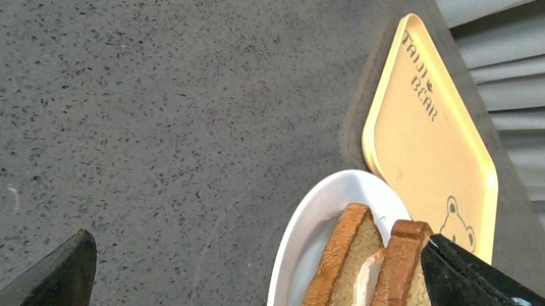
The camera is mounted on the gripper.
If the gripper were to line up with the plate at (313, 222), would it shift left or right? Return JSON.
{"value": "right"}
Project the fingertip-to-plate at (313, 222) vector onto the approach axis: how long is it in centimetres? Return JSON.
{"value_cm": 12.2}
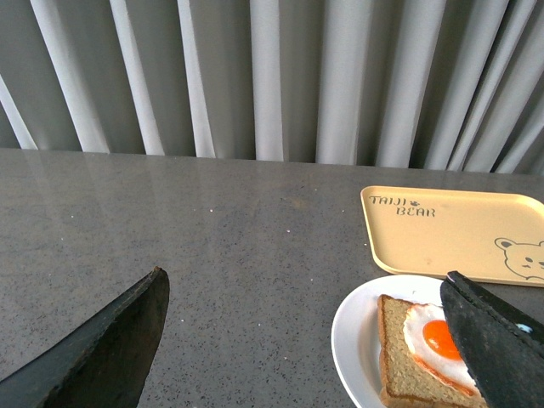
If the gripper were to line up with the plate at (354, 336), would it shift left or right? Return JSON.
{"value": "right"}
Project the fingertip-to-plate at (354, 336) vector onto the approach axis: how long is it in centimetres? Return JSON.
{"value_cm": 14.9}
